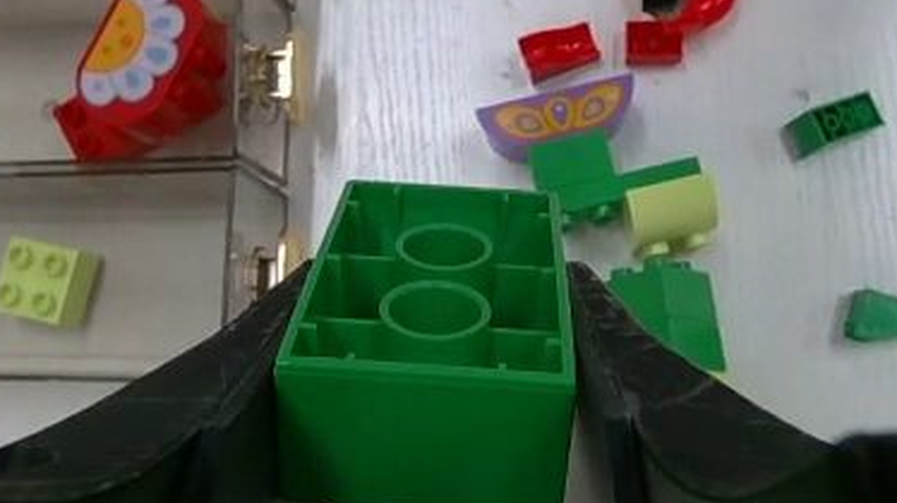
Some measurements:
From the camera's view, can you rule out the yellow-green brick @ 49,281 being to the left of the green lego brick @ 428,358?
No.
If I flick the yellow-green brick @ 49,281 sideways toward whichever left-or-right border of the image is closest, does it go right or left?
Left.
A laser rangefinder at the camera fires one pulse that strikes both the yellow-green brick @ 49,281 and the green lego brick @ 428,358. Does the reflection off the yellow-green brick @ 49,281 come back earlier?
No.
